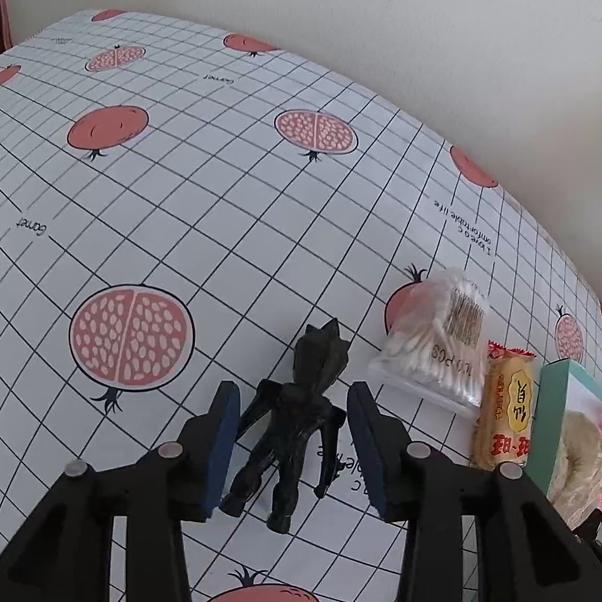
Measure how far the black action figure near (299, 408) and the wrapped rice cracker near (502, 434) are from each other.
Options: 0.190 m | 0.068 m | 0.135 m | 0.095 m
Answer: 0.135 m
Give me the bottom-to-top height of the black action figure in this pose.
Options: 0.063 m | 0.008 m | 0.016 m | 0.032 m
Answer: 0.032 m
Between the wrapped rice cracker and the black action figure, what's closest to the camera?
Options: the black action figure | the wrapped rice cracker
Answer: the black action figure
